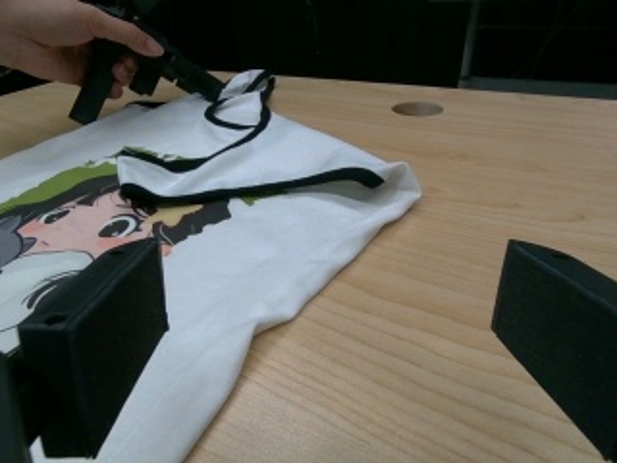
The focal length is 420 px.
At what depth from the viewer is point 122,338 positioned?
77mm

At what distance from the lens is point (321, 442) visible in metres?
0.136

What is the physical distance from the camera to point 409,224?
0.801 feet

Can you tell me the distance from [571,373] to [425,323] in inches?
3.95

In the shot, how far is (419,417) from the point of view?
0.143 metres

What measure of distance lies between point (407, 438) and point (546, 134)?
30.5cm

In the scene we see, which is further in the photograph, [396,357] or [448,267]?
[448,267]

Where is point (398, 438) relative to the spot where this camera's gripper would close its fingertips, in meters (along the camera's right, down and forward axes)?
(0.025, 0.061, 0.024)

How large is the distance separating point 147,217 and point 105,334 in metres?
0.201

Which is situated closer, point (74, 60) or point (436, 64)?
point (74, 60)

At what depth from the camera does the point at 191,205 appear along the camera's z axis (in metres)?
0.269

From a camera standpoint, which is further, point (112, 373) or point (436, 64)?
point (436, 64)

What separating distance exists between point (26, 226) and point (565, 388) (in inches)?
11.24

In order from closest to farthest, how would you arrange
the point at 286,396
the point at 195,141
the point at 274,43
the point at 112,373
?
1. the point at 112,373
2. the point at 286,396
3. the point at 195,141
4. the point at 274,43

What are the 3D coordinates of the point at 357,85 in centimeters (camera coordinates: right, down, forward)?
(5.9, -17.7, 51.1)

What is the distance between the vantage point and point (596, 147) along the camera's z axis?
322 mm

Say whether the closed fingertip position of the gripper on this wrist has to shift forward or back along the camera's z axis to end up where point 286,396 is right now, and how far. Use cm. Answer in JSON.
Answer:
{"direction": "forward", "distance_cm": 3.9}

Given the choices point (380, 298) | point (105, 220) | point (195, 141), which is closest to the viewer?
point (380, 298)

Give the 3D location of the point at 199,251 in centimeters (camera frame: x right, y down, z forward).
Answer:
(-5.9, 1.1, 22.4)

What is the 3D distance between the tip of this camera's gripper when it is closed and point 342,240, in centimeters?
11.1

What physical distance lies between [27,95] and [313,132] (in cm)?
47.6

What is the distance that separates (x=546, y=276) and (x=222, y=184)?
0.230m

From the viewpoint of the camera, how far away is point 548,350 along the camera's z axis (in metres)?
0.086

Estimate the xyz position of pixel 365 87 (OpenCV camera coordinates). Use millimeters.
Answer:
(67, -170, 497)

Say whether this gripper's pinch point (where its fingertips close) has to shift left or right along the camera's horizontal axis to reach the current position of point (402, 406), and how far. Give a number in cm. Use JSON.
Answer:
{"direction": "right", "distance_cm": 2.8}

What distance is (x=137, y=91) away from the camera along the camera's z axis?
0.418 meters

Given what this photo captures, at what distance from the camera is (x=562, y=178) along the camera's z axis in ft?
0.931
